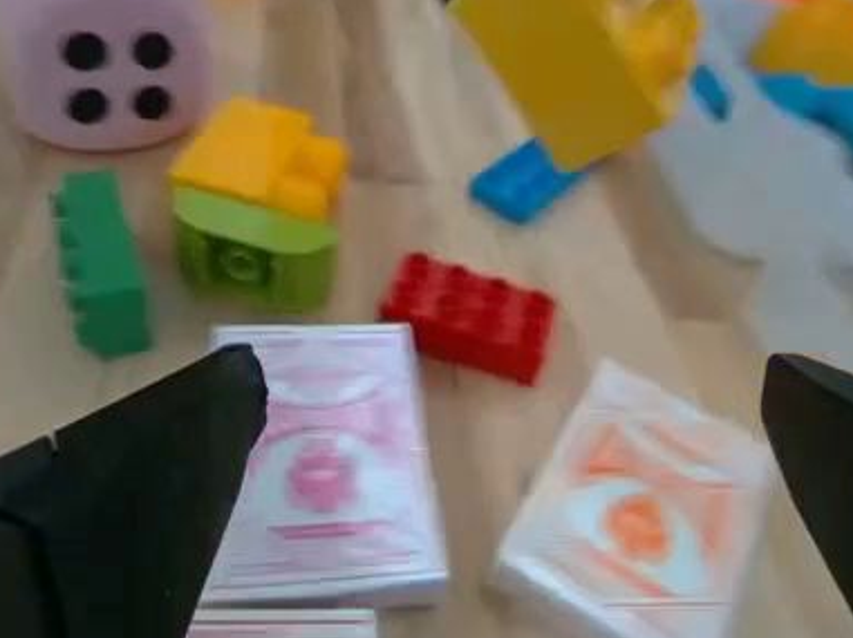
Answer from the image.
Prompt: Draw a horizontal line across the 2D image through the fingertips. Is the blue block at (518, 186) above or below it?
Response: Above

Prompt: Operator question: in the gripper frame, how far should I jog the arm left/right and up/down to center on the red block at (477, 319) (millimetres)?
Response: 1 to the right, 60 down

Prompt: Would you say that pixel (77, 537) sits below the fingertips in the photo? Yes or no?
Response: Yes

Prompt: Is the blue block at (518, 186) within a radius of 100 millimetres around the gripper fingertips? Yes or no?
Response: No

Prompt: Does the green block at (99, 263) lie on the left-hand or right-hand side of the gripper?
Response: left

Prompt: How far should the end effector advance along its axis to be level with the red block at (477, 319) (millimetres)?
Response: 146

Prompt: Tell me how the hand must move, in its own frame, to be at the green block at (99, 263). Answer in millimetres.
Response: 124 to the left, 30 down, 126 forward

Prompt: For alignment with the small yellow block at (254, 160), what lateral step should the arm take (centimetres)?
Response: 8.7 to the left

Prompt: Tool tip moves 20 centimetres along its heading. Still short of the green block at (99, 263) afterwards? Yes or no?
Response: No

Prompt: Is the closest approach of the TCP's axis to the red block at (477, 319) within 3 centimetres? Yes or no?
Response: No

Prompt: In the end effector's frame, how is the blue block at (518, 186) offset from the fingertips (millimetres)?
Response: 23 to the right, 36 down, 244 forward

